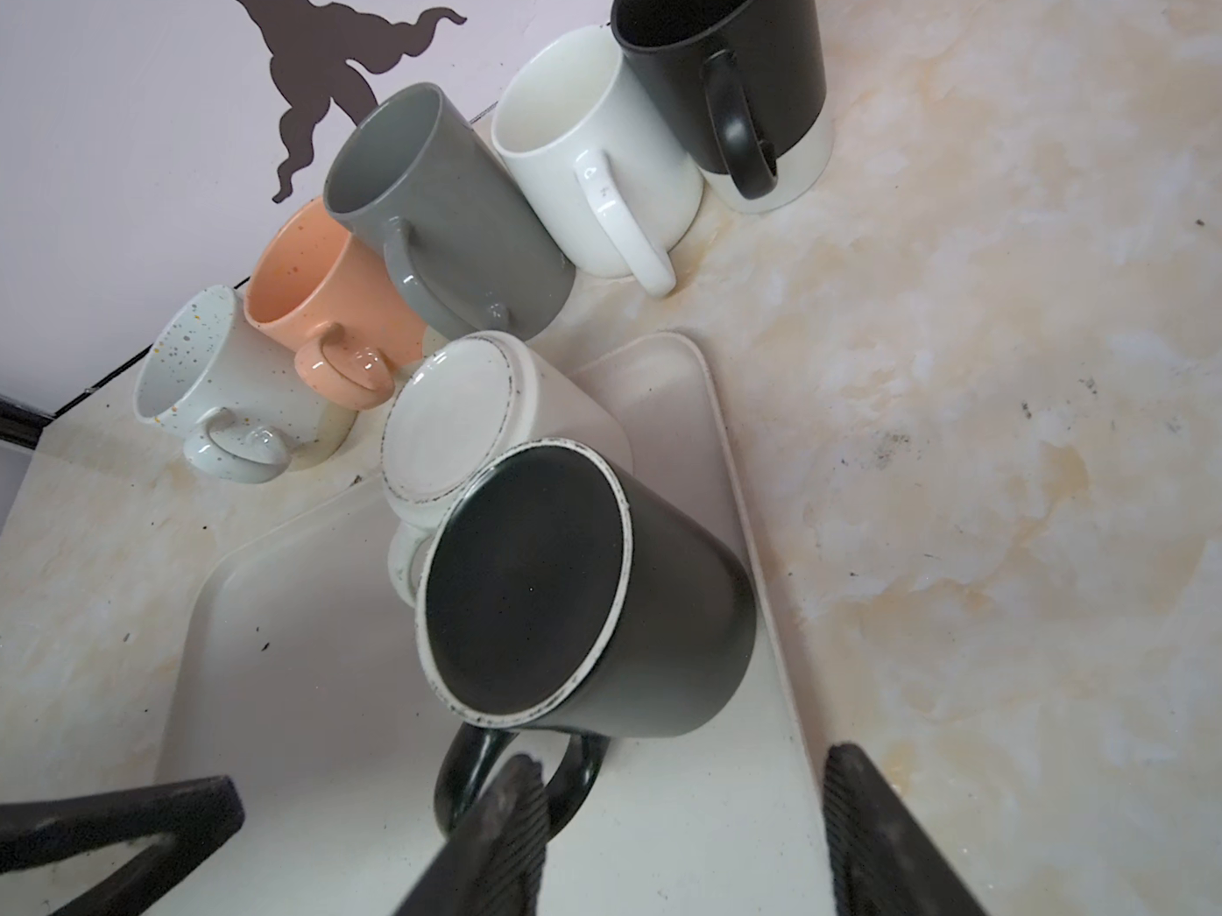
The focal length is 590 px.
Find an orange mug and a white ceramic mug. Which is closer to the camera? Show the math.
Orange mug: pixel (322, 304), depth ≈ 31.2 cm
White ceramic mug: pixel (603, 169), depth ≈ 27.2 cm
Depths: 27.2 < 31.2
Answer: white ceramic mug
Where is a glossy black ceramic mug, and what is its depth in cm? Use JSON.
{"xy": [585, 614], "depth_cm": 15.7}
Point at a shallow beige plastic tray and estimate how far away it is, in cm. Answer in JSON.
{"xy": [684, 877], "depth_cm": 21.1}
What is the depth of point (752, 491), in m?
0.258
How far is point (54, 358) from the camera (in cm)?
66.5
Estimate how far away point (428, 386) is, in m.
0.250
